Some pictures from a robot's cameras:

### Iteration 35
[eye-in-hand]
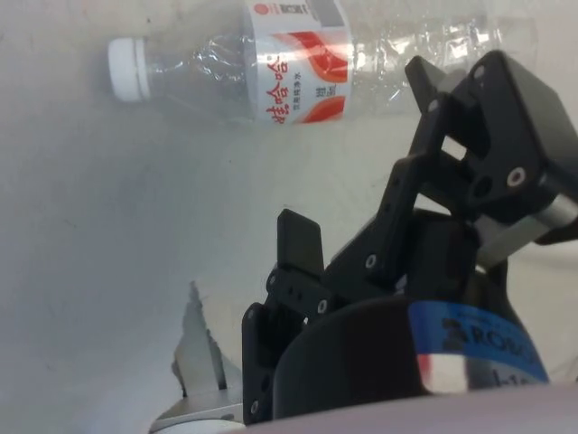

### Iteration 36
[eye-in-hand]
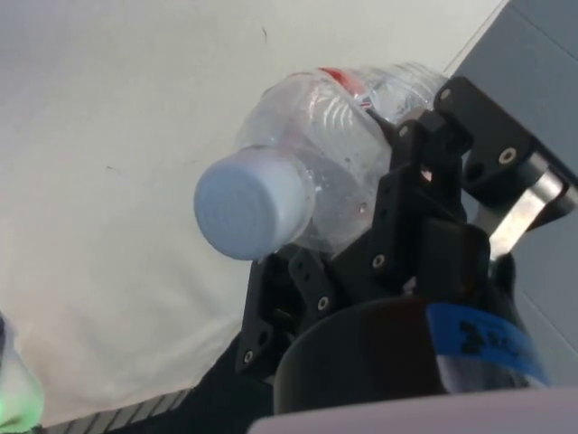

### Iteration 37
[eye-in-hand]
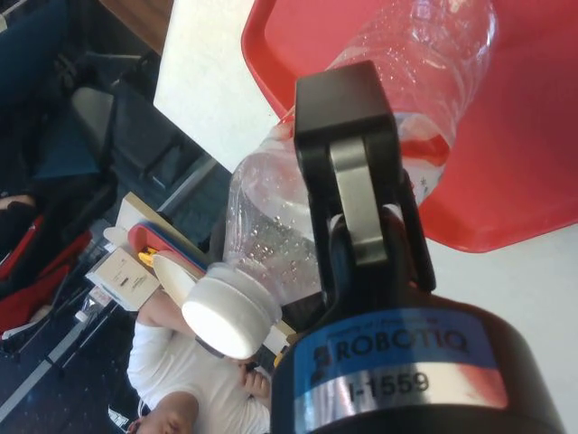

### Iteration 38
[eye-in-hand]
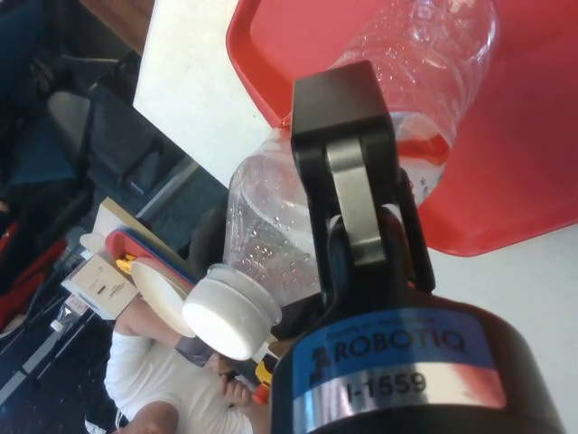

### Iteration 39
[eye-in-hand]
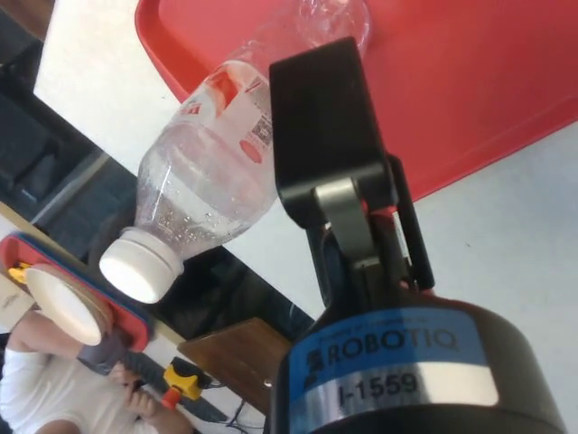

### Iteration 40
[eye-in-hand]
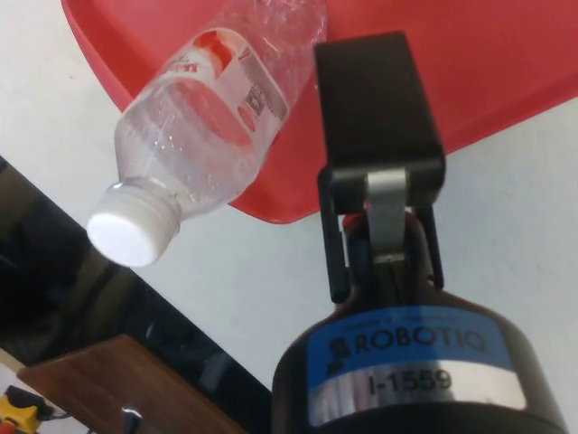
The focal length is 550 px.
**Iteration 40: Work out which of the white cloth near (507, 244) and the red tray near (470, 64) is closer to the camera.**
red tray

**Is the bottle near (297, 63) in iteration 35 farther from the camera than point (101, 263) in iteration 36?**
No

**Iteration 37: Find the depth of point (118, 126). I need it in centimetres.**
161.6

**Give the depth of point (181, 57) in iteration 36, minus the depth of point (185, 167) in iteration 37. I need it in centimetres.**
-124.8

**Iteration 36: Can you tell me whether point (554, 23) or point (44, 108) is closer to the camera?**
point (44, 108)

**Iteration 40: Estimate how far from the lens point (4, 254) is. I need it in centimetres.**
157.1

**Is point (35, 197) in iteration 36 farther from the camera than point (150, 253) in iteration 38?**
No

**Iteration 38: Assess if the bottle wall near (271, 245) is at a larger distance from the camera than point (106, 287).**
No

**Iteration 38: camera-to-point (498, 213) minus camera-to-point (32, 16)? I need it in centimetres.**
-144.3

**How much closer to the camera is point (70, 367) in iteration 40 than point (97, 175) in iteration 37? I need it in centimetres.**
155.0

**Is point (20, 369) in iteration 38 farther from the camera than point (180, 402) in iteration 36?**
Yes

